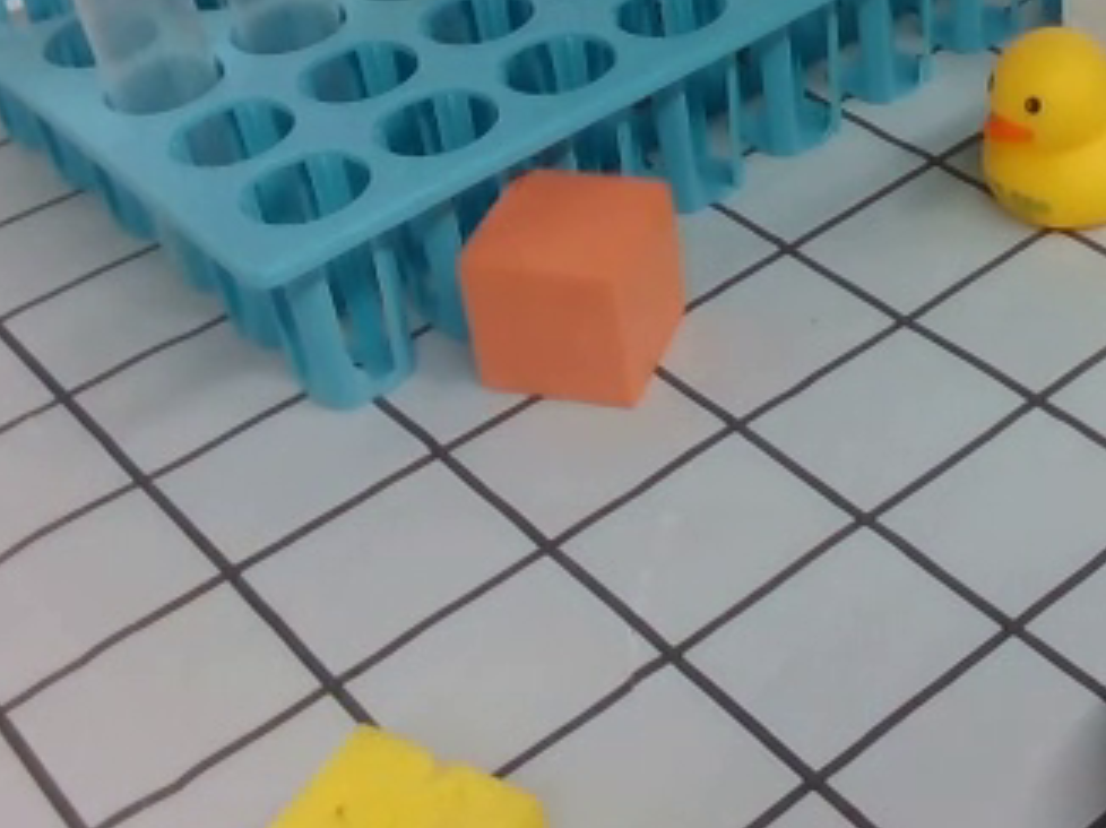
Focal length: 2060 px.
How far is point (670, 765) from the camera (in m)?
0.35
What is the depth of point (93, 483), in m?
0.43
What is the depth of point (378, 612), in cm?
39.0
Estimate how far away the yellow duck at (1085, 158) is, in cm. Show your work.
Physical span: about 4.3 cm
Endpoints: (1085, 39), (1085, 225)
Span in the image = 225 - 39 = 186 px
Depth = focal length * physical span / span in the image = 2060 * 4.3 / 186 = 47.6 cm
